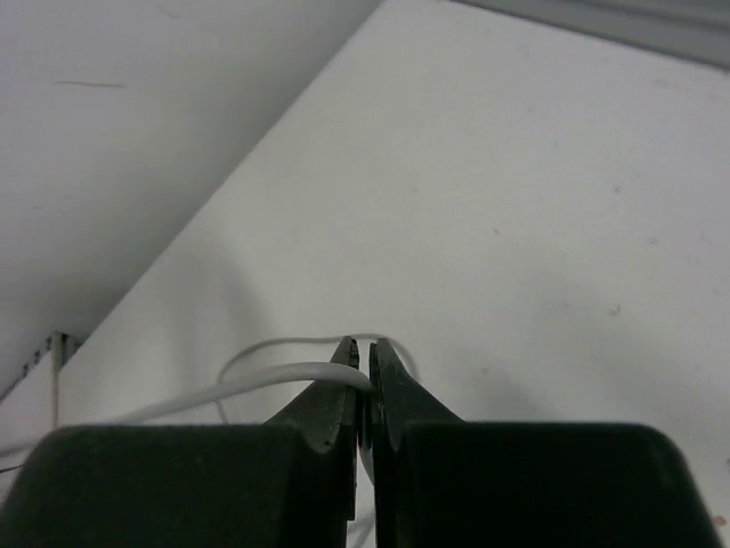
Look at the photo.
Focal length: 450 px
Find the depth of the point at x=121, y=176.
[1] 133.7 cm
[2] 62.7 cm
2
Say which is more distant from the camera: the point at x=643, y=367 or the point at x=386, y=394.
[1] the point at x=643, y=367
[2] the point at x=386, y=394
1
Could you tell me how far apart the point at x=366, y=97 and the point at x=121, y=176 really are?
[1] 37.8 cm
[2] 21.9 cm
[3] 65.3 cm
1
